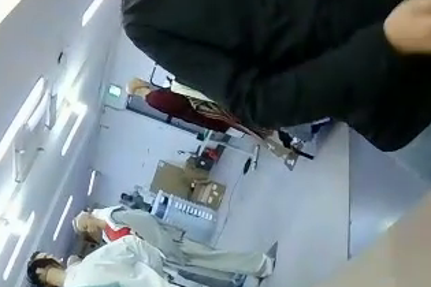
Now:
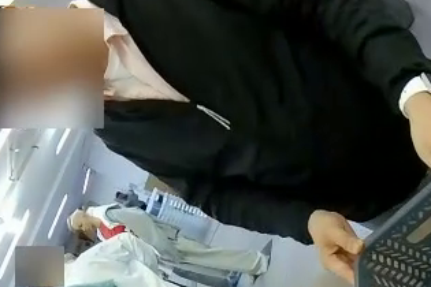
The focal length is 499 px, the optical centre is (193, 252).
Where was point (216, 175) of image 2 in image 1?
moved
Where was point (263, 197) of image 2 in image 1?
moved
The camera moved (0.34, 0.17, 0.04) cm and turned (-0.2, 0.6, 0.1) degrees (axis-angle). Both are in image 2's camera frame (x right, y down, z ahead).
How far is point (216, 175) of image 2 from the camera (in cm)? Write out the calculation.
Same point in image 1: it moved, so can't triangulate
Estimated depth ≈ 85.3 cm
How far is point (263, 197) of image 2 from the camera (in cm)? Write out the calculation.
Same point in image 1: it moved, so can't triangulate
Estimated depth ≈ 88.0 cm
